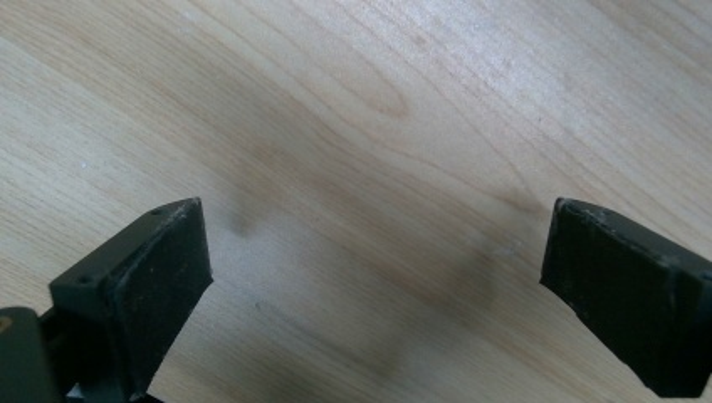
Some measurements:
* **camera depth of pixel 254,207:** 10.8 centimeters
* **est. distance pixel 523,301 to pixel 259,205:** 8.5 centimeters
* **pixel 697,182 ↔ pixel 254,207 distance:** 12.6 centimeters
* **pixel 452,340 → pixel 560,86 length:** 8.1 centimeters
